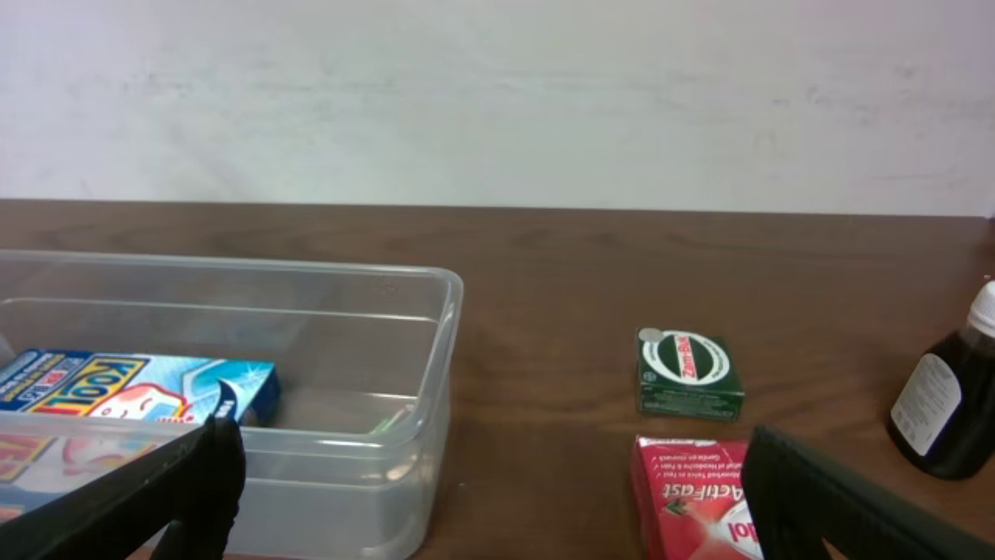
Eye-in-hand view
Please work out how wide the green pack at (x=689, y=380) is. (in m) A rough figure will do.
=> 0.06m
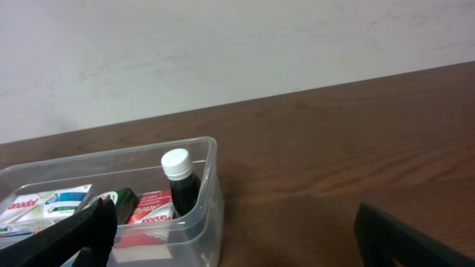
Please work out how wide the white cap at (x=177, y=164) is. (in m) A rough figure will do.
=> 0.03m
